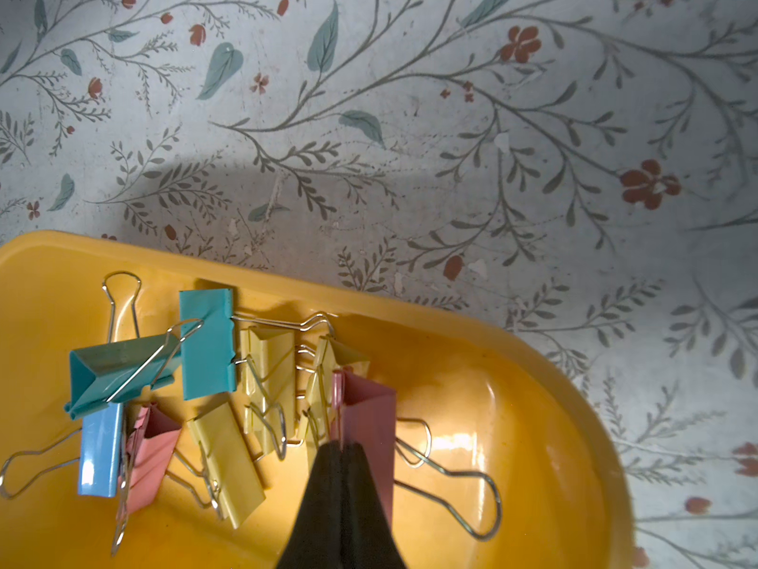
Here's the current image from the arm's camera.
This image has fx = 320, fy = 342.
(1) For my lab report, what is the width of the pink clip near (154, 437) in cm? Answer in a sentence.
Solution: To grasp the pink clip near (154, 437), the gripper must open about 2.2 cm.
